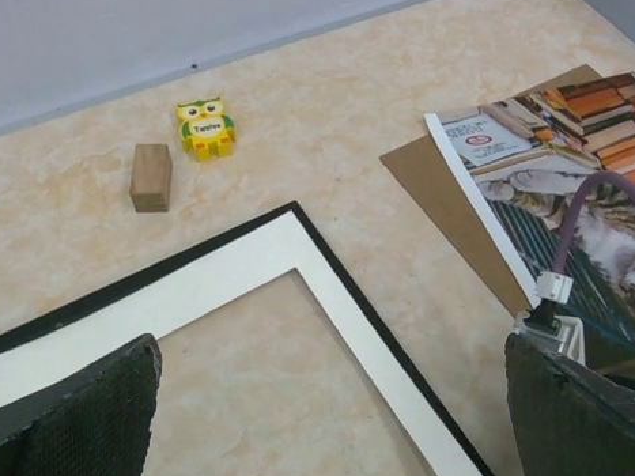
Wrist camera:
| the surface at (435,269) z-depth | 53.5 cm. |
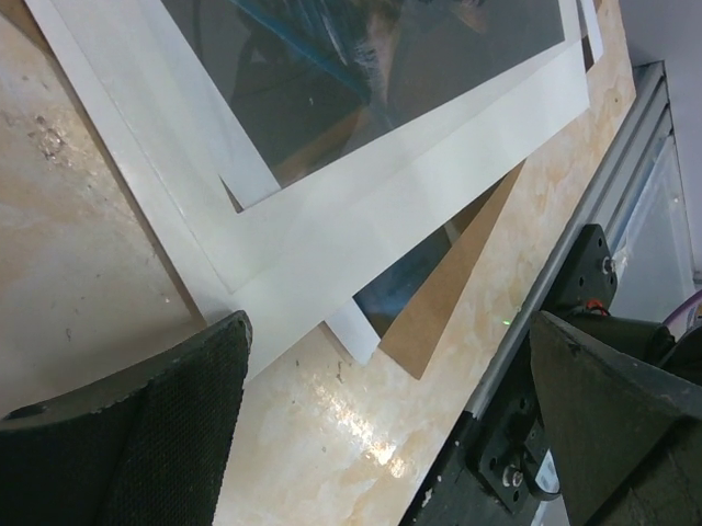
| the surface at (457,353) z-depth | 24.4 cm. |
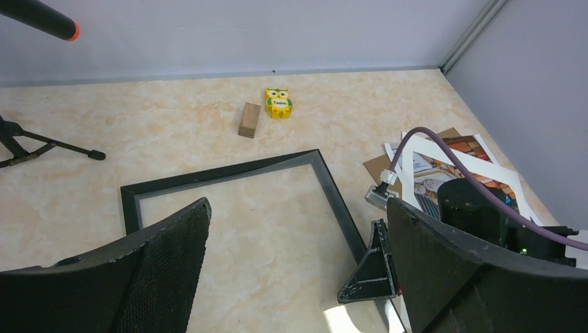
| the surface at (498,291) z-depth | 6.6 cm. |
